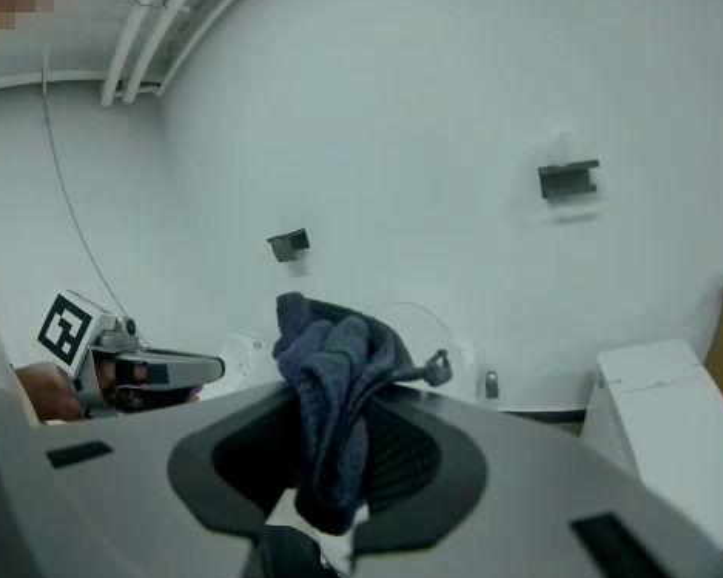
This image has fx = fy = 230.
is the cloth at pixel (333,387) nearer to camera compared to point (295,187)
True or false?
true
Tell me how far into the scene point (466,359) sits, measured from the camera. Measure in centimetres. Roughly is fine.
64
ok so point (113,275) and point (150,373), which one is further away from the camera in this shot
point (113,275)
In the actual world, the cloth at pixel (333,387) is how far from point (356,276) in centimetres? Roughly is fine.
97
Could you check which is nearer to the camera, point (356,276) or point (443,182)?
point (443,182)
How long would a straight line from point (466,359) to point (113,275) be in centimetres? Roughly is fine.
202
